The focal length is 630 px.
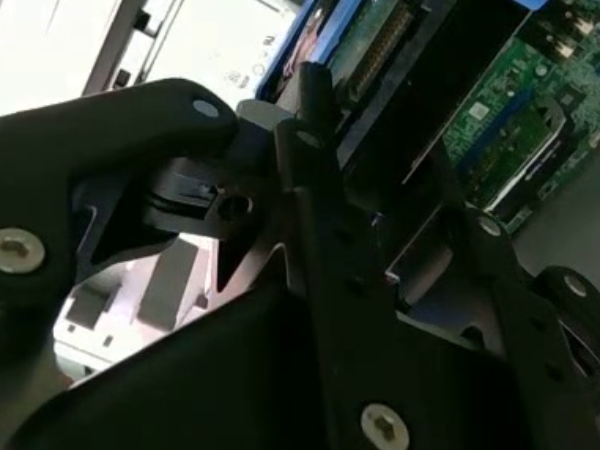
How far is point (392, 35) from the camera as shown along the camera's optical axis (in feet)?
0.42

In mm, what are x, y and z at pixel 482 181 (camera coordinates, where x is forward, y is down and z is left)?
(466, -33, -138)

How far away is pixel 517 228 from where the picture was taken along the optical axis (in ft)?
1.79

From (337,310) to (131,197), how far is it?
4.3cm

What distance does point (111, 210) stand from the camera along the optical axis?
99 millimetres

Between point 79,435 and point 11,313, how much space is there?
1.5cm

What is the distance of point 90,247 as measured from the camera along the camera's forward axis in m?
0.10

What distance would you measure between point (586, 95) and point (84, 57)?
39.8 centimetres

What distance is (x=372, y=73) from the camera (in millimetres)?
131

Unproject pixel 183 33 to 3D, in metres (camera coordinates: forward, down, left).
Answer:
(0.316, -0.099, 0.060)

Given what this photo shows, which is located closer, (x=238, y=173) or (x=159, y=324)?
(x=238, y=173)

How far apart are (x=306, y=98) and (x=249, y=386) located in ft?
0.24

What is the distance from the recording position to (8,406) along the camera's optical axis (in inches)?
2.70

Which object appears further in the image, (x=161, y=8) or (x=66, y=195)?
(x=161, y=8)

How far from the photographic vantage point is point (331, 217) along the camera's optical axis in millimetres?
95

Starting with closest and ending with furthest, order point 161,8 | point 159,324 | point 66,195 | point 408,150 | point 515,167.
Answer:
point 66,195 < point 408,150 < point 161,8 < point 515,167 < point 159,324

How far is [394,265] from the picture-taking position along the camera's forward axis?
0.440 ft

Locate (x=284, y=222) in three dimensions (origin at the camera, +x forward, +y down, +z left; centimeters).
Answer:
(9.7, 0.0, 0.2)

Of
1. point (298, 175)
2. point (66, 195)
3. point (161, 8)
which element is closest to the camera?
point (66, 195)

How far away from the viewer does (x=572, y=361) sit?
0.302ft

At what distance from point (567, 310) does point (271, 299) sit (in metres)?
0.06

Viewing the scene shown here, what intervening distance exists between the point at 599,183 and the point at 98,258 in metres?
0.46
